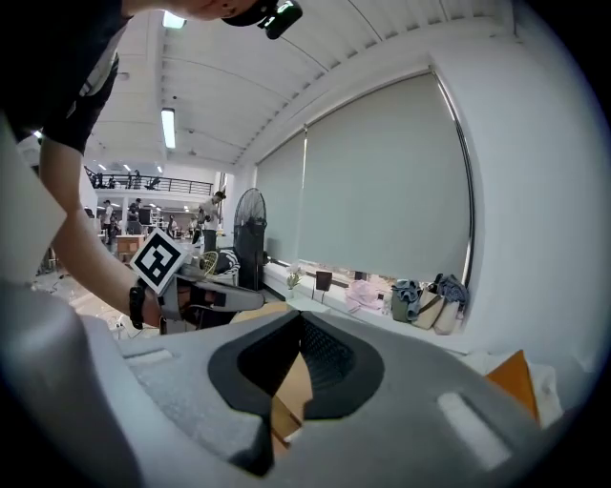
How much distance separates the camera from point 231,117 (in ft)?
5.95

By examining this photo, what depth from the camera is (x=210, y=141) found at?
94.78 inches

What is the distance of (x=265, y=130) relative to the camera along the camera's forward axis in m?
2.17

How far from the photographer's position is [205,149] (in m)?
2.66

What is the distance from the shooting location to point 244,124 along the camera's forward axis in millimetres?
2011

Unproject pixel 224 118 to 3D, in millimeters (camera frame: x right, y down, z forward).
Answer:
(-1372, -2124, 1813)

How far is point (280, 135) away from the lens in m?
2.14

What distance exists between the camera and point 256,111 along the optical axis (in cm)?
173.7

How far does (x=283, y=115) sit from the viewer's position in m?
1.82

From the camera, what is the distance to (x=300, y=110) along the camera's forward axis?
1.70 m

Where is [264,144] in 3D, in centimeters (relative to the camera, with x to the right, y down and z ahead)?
(-81.9, -200.4, 254.4)

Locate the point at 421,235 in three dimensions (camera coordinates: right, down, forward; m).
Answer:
(0.840, -0.049, 0.878)
